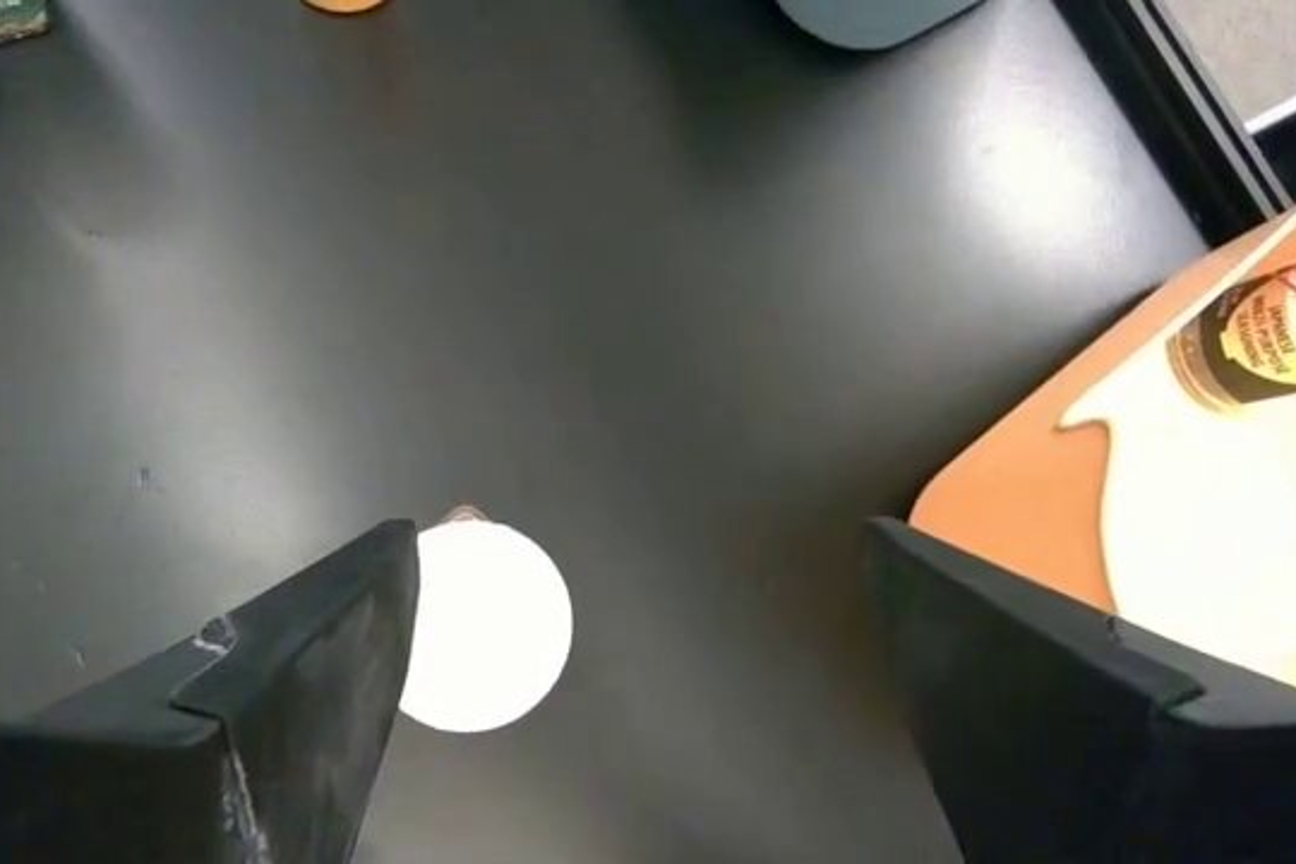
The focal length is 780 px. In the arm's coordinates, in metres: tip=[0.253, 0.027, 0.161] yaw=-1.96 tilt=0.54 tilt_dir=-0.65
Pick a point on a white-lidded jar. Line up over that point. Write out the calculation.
White-lidded jar: pixel (474, 630)
Where the gripper would land: (537, 557)
Error right in the picture: about -0.024 m
Error up in the picture: about -0.015 m
Picture right, in the arm's axes = (cos(yaw), sin(yaw)) = (cos(-1.96), sin(-1.96)) = (-0.379, -0.925)
Picture up, in the arm's axes = (-sin(yaw), cos(yaw)) = (0.925, -0.379)
Move = error right * picture right + error up * picture up = -0.024 * (-0.379, -0.925) + (-0.015) * (0.925, -0.379) = (-0.005, 0.028) m
Goal = tip + move = (0.253, 0.027) + (-0.005, 0.028) = (0.248, 0.055) m
Distance to move = sqrt((-0.005)^2 + 0.028^2) = 0.028 m
Already lined up (within 0.02 m)? 0.028 >= 0.02, so no
